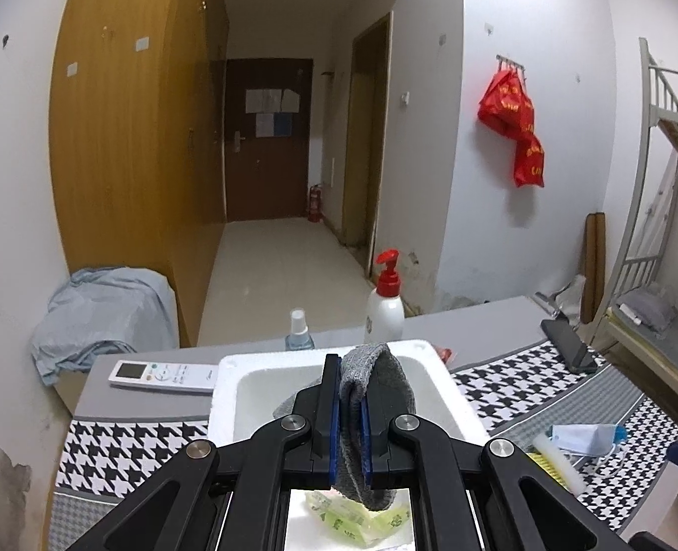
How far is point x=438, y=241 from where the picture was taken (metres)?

1.46

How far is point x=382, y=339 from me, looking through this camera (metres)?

0.35

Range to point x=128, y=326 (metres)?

0.87

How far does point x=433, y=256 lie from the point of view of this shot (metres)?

1.51

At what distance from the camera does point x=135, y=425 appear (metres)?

0.30

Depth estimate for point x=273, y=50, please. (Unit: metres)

2.85

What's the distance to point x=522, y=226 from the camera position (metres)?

1.51

